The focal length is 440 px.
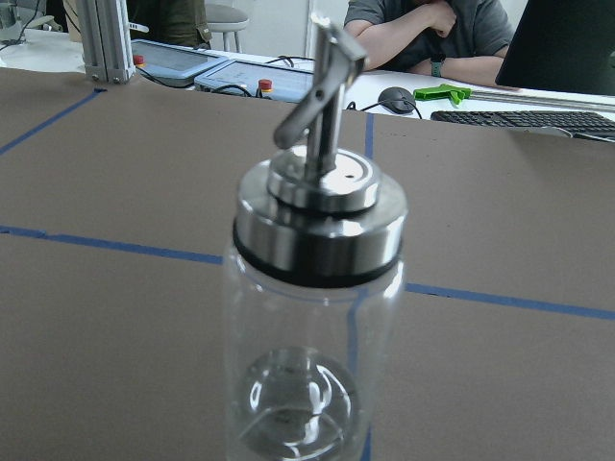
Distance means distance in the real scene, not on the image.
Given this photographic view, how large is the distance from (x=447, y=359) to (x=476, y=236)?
0.166 m

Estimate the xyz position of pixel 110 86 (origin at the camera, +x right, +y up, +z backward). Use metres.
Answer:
(-0.296, 0.212, -0.661)

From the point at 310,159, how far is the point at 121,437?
19.3 cm

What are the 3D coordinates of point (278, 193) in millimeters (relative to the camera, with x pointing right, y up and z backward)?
(-9, 10, -126)

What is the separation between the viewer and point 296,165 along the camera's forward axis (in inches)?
5.08

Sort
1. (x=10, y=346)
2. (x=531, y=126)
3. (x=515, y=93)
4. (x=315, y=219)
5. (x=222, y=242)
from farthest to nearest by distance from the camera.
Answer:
(x=515, y=93) > (x=531, y=126) > (x=222, y=242) > (x=10, y=346) > (x=315, y=219)

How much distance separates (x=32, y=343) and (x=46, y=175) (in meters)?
0.228

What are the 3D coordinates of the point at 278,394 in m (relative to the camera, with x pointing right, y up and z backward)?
(-0.011, -0.057, -0.154)

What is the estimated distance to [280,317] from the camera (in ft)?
0.445

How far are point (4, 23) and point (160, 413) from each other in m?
1.332

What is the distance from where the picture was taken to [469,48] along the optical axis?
1277mm

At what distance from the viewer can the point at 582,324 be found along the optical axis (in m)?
0.338

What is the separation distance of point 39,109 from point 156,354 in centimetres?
45.9

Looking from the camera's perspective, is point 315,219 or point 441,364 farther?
point 441,364

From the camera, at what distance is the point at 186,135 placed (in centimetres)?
55.3

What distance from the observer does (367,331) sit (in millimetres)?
143

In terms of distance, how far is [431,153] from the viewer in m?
0.577

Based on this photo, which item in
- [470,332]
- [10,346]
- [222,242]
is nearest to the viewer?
[10,346]

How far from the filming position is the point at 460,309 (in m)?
0.338

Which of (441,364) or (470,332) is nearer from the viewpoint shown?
(441,364)

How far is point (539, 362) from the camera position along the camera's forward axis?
302 millimetres

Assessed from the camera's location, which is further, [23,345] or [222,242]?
[222,242]

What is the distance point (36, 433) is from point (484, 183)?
0.478 metres
